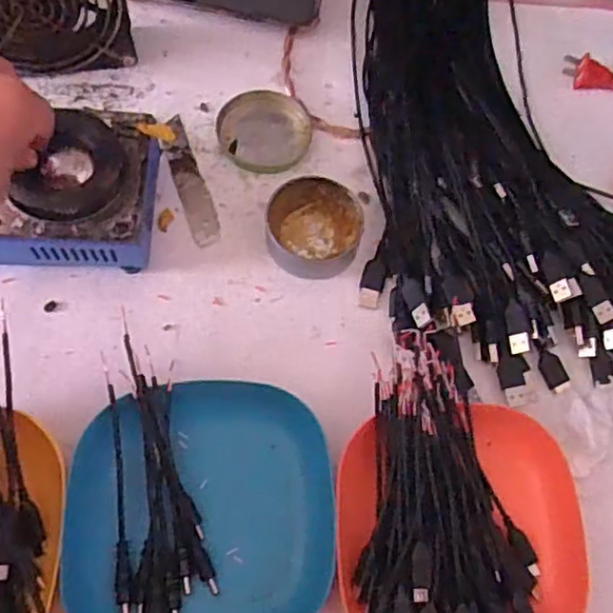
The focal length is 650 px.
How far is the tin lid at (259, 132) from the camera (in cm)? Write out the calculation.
Edges: (215, 129), (313, 129)
Actual span ≈ 7.1 cm
Apparent span = 313 − 215 = 98 px
Distance = focal length × actual span ÷ apparent span = 650 × 7.1 ÷ 98 = 47.1 cm
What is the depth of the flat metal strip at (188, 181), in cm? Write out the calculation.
Edges: (169, 120), (211, 245)
Actual span ≈ 9.2 cm
Apparent span = √((211 − 169)² + (245 − 120)²) = 132 px
Distance = focal length × actual span ÷ apparent span = 650 × 9.2 ÷ 132 = 45.3 cm
